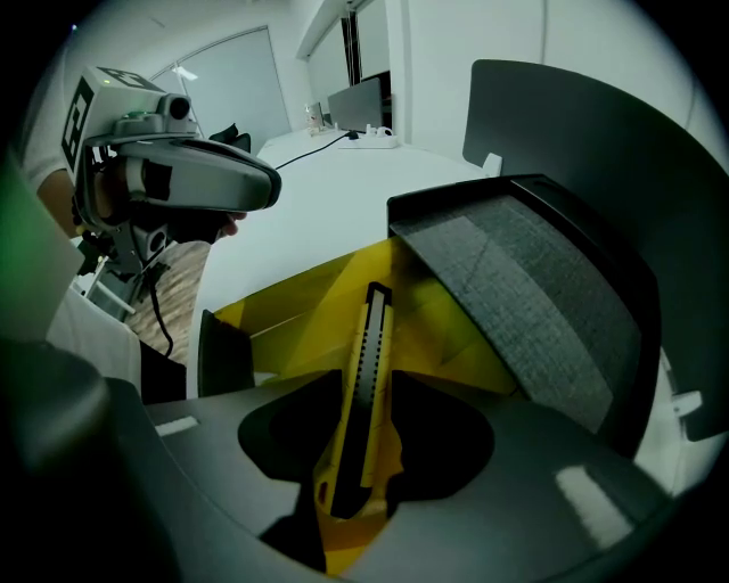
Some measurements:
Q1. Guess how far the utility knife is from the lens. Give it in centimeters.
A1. 11.0

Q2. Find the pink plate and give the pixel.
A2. Pink plate not visible

